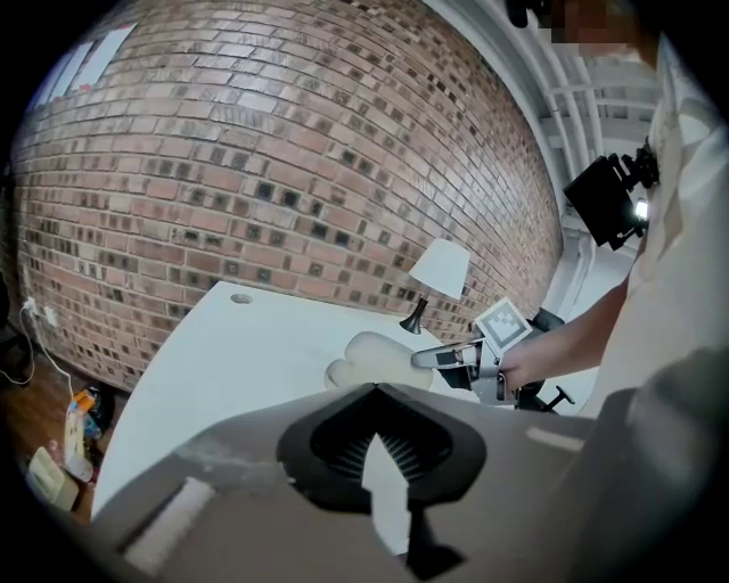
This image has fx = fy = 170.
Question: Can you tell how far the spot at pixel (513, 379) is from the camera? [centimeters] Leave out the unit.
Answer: 19.0

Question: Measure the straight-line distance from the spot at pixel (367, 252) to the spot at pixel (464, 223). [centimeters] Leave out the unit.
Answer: 50.3

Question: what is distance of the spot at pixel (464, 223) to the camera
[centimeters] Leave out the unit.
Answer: 71.0

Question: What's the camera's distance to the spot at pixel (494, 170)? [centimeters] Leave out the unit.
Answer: 66.4

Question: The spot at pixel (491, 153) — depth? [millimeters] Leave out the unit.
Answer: 617

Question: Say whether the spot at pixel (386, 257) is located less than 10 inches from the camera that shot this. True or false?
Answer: False

